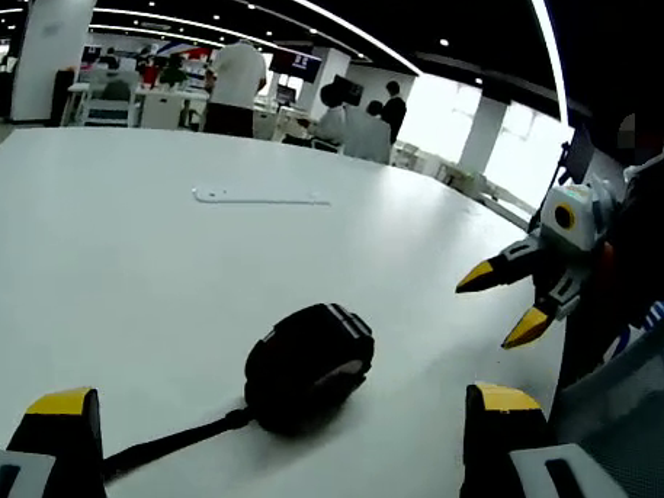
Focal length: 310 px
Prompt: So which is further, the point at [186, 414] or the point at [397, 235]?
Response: The point at [397, 235].

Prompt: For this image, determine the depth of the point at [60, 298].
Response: 190mm.

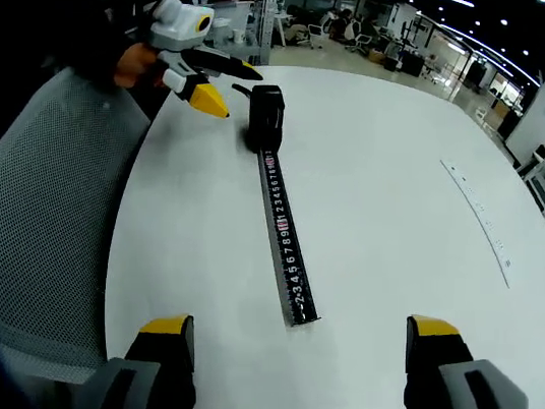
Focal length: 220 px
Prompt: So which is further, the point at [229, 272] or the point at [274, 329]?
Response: The point at [229, 272].

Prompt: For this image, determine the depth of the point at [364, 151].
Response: 333mm.

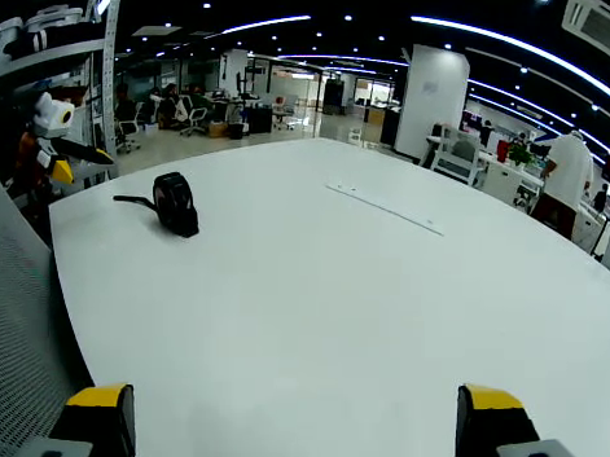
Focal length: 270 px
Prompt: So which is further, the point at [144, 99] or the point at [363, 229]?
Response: The point at [144, 99].

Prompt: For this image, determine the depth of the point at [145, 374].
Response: 195mm.

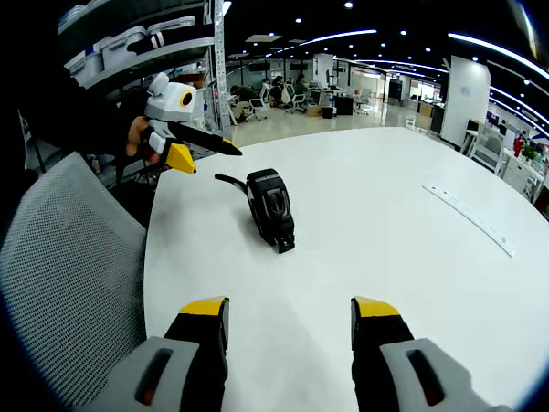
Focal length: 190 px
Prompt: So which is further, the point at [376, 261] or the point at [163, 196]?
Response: The point at [163, 196].

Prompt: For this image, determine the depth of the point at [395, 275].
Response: 204mm.

